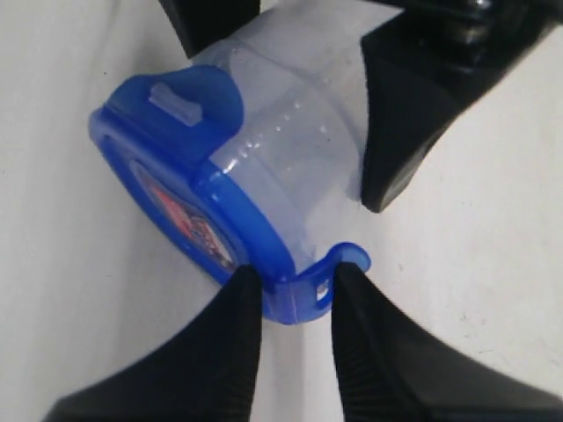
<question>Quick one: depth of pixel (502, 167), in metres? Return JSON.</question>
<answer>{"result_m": 0.220}</answer>
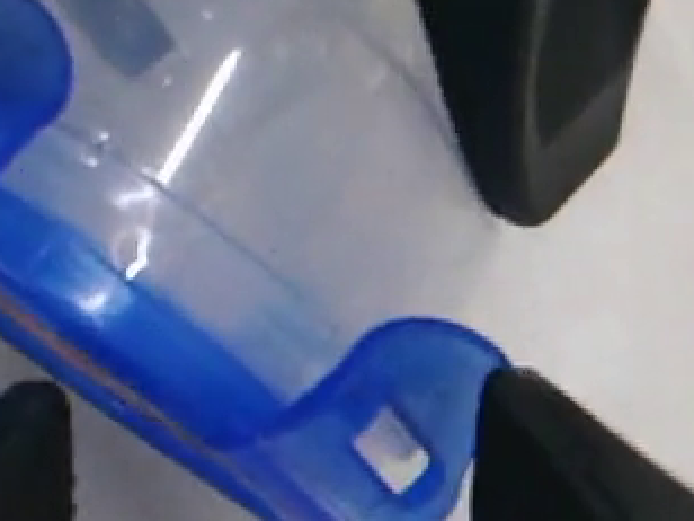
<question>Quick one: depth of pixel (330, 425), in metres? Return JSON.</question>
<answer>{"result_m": 0.120}</answer>
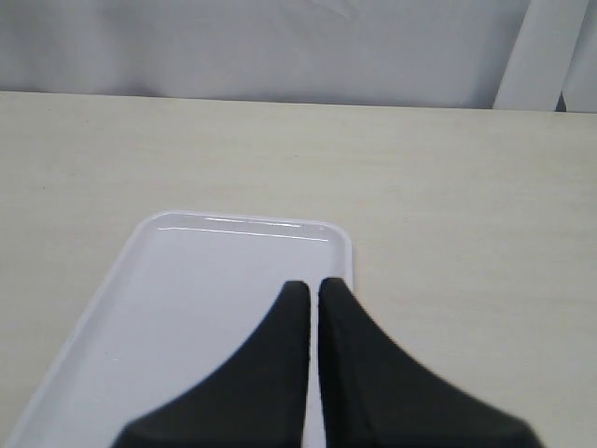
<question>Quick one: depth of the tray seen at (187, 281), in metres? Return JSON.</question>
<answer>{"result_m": 0.386}</answer>
